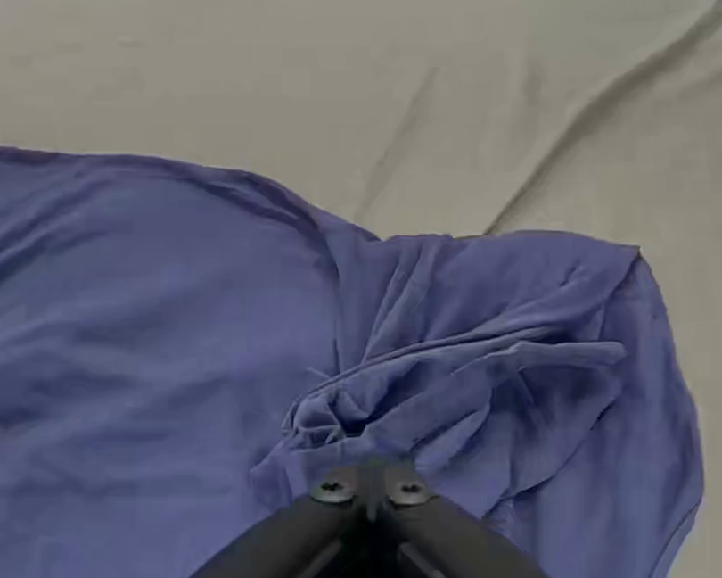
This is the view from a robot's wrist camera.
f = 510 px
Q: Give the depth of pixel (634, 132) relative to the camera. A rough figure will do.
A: About 0.35 metres
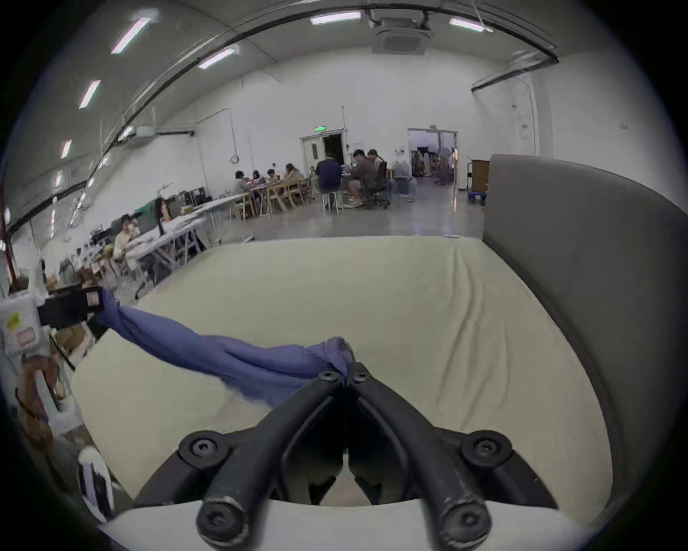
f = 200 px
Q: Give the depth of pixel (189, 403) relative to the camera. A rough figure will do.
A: About 0.35 metres
